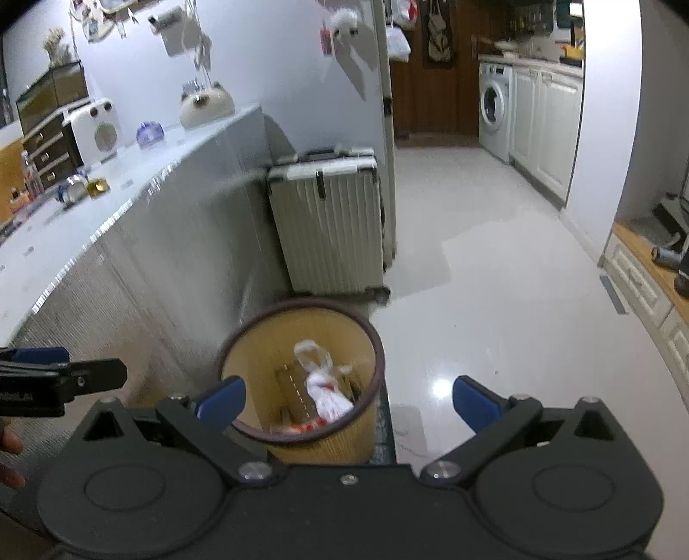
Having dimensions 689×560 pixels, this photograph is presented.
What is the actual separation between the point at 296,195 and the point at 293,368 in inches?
22.83

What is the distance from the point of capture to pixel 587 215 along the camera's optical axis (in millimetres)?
1297

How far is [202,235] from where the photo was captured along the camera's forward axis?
0.55 m

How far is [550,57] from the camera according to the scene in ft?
5.41

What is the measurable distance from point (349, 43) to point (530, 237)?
1.25 metres

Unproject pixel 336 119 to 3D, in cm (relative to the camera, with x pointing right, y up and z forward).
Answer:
(-5.1, 60.9, 96.9)

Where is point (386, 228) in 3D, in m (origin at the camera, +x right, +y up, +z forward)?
(0.135, 0.277, 1.229)

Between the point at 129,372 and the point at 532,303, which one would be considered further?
the point at 532,303

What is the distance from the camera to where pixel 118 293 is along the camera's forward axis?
32.1cm

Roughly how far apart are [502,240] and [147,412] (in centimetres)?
163.1

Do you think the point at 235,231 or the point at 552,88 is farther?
the point at 552,88

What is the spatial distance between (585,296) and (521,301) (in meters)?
0.34

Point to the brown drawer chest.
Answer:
[52, 147]

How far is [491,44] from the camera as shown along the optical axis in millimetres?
2076

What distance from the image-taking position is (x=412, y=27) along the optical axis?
2061mm

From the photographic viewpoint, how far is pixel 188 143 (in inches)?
22.53

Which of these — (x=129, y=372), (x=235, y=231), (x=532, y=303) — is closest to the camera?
(x=129, y=372)

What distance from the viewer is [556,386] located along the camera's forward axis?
859 millimetres
